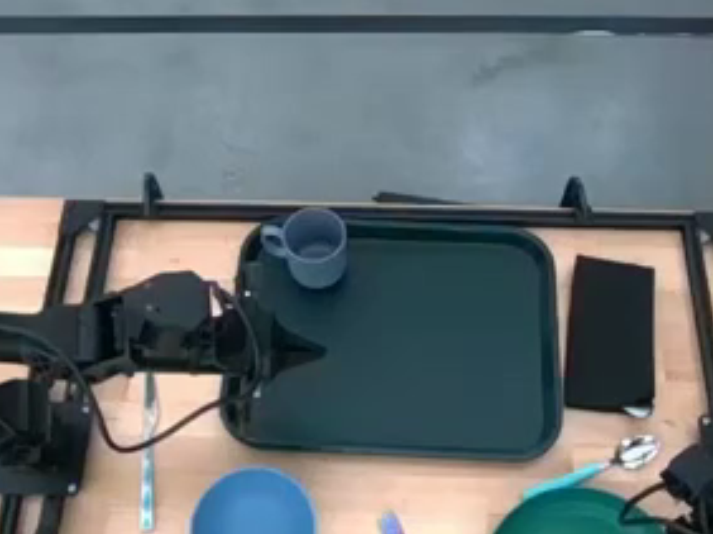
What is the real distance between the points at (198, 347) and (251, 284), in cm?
9.0
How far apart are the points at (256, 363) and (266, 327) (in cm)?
5.8
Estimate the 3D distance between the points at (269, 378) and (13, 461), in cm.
34.6
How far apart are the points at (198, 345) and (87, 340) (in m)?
0.107
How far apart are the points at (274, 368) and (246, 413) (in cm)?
5.6
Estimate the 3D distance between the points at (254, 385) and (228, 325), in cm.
8.3
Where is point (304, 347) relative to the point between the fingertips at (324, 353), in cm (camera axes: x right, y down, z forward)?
-2.1, -0.6, -1.5
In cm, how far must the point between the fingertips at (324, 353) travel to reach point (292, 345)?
4.1
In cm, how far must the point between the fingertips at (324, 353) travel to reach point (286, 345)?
4.5
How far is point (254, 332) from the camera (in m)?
0.789
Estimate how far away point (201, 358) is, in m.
0.817
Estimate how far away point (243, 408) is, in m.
0.827
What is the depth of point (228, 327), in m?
0.807
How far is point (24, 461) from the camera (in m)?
0.956
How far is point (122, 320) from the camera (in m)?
0.782
